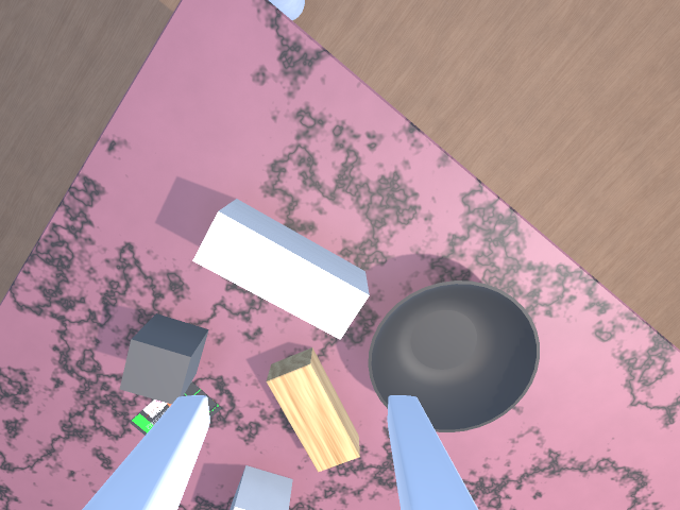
Does the cube at [164, 358] lie beyond 60 centimetres of the camera? Answer: no
Depth estimate for the bowl at [456, 353], please. Use a full sentence. Answer: Relative to the camera, the bowl at [456, 353] sits at a depth of 42.1 centimetres.
Let me know the depth of the surface at [595, 429]. Use a full sentence. Answer: The z-distance from the camera to the surface at [595, 429] is 45.1 centimetres.
If I'm looking through this camera, how far away is the block at [284, 268]? Use a full sentence. Answer: The depth of the block at [284, 268] is 33.7 centimetres.
Which one is closer up, the surface at [618, 181] or the surface at [453, 451]? Use a full sentence. Answer: Between the surface at [618, 181] and the surface at [453, 451], the one that comes first in depth is the surface at [453, 451].
